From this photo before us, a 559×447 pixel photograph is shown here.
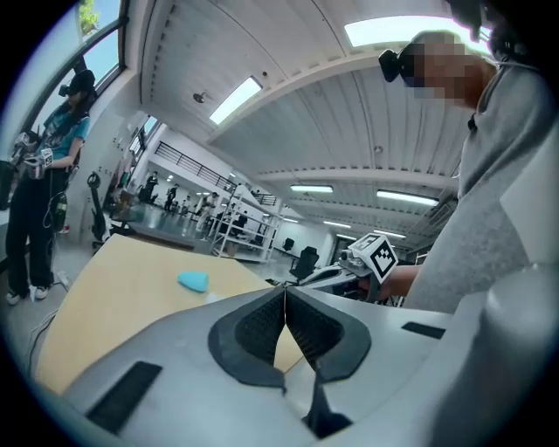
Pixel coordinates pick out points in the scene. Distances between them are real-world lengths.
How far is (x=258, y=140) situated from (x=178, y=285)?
289.8cm

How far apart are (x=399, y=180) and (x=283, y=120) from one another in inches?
90.18

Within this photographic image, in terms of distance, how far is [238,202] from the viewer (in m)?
3.419

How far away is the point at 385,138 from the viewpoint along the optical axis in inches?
56.26

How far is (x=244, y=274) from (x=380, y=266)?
3.038 ft

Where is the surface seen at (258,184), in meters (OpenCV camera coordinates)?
(-0.803, -1.314, 4.396)

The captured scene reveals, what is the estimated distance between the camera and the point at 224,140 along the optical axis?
9.065 ft

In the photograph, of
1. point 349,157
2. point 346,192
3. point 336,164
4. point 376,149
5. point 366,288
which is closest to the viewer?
point 366,288

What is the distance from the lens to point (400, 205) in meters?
2.828

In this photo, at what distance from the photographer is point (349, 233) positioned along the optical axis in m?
5.057

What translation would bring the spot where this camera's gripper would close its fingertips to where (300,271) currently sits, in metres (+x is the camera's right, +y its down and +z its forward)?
(0.456, 1.183, 3.076)

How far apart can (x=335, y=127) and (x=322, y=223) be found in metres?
3.906

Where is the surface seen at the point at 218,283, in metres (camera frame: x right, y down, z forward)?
(-0.345, 0.329, 0.641)

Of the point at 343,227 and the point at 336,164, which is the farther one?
the point at 343,227

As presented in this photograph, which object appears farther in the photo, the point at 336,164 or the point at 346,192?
the point at 346,192

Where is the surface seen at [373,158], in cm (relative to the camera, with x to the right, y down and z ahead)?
(158.0, -112.3, 190.0)

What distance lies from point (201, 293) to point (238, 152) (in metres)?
3.577

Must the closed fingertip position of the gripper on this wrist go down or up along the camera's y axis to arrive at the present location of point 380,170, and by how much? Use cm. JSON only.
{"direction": "up", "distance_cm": 104.1}

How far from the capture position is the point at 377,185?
253.4cm

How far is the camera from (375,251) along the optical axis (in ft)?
0.671

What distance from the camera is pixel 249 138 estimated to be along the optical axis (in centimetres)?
253.3

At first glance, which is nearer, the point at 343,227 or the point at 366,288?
the point at 366,288

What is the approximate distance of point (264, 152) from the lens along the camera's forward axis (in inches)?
114.25

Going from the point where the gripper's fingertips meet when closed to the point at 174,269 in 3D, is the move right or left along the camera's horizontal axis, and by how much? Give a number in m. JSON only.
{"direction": "left", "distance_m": 0.569}

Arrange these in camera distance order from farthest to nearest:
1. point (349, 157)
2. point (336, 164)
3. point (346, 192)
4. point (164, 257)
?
point (346, 192)
point (336, 164)
point (349, 157)
point (164, 257)

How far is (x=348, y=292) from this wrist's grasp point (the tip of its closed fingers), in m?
0.158

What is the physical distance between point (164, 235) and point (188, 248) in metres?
0.637
